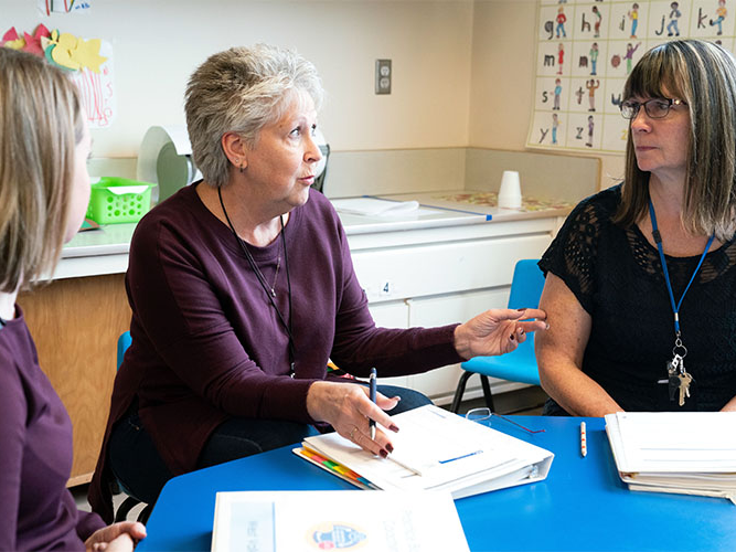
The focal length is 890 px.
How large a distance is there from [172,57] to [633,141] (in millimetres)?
1827

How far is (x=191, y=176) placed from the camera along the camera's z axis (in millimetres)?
2744

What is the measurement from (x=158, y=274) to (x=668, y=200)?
3.33 ft

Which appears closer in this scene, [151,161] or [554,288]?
[554,288]

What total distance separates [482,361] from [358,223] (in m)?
0.60

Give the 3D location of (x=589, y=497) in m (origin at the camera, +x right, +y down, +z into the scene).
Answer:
(0.30, 0.29, 1.19)

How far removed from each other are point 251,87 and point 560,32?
6.84 feet

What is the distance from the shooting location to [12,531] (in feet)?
2.93

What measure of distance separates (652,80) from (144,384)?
3.73 ft

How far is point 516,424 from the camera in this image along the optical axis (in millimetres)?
1434

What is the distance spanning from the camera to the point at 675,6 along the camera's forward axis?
3009mm

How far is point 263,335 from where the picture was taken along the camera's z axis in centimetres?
166

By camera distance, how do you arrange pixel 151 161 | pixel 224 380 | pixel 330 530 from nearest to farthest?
1. pixel 330 530
2. pixel 224 380
3. pixel 151 161

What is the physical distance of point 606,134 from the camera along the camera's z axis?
328 cm

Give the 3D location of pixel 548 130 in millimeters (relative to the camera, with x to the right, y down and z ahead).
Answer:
(706, -566, 3483)

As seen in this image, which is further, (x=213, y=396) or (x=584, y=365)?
(x=584, y=365)

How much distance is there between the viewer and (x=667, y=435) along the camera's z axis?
51.7 inches

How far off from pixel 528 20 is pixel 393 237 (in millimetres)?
1204

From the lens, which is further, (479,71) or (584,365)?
(479,71)

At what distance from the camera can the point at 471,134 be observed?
3.84 metres

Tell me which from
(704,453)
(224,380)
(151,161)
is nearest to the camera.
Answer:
(704,453)

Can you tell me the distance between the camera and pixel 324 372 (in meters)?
1.80

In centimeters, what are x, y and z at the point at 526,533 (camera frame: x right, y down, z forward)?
(19, 31, 109)
